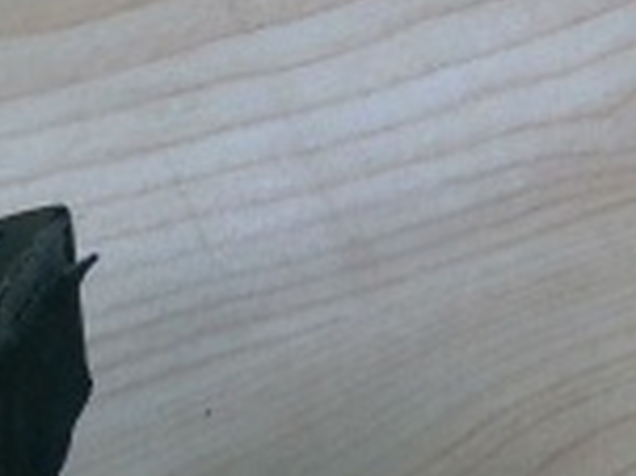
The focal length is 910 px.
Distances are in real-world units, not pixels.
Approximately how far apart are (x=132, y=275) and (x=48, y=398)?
46mm

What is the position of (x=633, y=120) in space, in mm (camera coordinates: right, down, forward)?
(56, -21, 162)

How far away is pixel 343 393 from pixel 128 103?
0.196 ft

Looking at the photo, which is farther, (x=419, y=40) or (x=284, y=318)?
(x=419, y=40)

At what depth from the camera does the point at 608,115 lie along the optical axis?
0.162 meters

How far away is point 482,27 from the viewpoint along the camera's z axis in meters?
0.168

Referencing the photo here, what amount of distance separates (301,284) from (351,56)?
45 mm

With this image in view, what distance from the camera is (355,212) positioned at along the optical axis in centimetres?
14.7

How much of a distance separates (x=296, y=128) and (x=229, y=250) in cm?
2.5

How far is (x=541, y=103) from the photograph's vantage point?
16.2 cm

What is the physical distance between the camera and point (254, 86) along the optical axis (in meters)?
0.156

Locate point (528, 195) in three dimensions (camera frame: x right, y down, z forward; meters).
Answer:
(0.035, -0.007, 0.152)

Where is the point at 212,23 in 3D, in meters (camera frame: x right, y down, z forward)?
(-0.018, -0.037, 0.161)

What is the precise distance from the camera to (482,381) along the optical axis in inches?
5.37

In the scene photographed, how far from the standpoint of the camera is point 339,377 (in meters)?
0.134

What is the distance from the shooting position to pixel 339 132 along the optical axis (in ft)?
0.504

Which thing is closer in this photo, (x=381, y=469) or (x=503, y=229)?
(x=381, y=469)

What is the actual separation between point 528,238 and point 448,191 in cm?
1.5

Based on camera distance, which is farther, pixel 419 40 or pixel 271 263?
pixel 419 40

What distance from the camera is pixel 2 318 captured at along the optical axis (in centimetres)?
8.2

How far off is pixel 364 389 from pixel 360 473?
1.3cm
